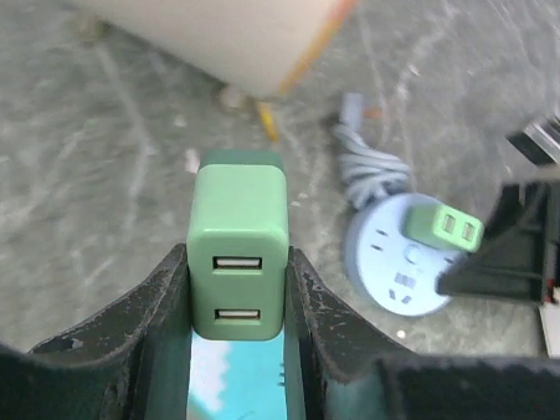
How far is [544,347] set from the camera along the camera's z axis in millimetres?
483

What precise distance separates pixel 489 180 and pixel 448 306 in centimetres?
14.6

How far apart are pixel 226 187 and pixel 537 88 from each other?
562 mm

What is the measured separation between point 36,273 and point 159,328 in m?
0.280

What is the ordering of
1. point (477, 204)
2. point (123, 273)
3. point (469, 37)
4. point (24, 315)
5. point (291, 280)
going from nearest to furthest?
point (291, 280), point (24, 315), point (123, 273), point (477, 204), point (469, 37)

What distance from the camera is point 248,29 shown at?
0.262 meters

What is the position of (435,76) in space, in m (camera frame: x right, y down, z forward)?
(0.164, -0.141, 0.515)

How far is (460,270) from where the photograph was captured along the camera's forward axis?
1.315 ft

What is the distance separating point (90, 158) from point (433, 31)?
389mm

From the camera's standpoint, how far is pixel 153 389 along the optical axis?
75 mm

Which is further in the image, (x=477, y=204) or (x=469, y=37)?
(x=469, y=37)

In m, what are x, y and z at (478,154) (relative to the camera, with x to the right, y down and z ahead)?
(0.207, -0.058, 0.513)

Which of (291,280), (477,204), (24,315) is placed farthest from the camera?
(477,204)

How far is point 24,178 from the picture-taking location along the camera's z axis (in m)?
0.335

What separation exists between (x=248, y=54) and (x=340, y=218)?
0.624 ft

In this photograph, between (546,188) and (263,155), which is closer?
(263,155)

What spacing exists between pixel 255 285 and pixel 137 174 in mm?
266

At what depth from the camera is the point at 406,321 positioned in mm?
429

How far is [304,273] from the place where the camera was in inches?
4.67

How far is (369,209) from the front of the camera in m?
0.402

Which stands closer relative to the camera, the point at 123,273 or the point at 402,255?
the point at 123,273

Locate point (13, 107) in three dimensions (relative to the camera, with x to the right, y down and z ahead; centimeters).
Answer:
(-19.4, -7.4, 34.3)

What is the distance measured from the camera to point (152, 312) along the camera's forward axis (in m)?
0.092
